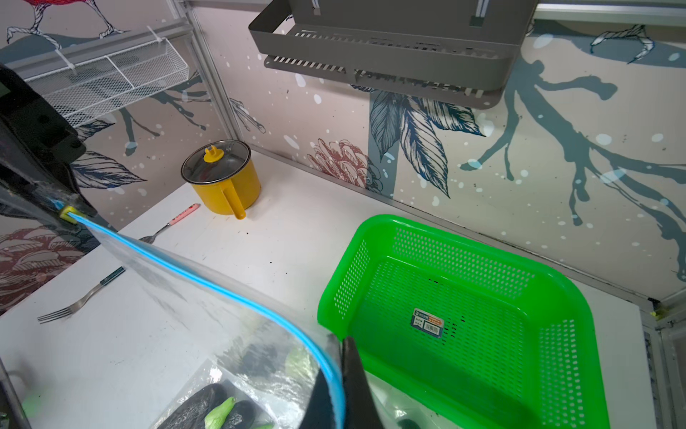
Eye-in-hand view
If this image were displayed mirrored, would the part of the green plastic basket at <503, 368> show up on the right or left half?
1: right
2: left
2
Facing the lens head-on, would the yellow pot at <220, 173> be off to your right or left?
1: right
2: left
1
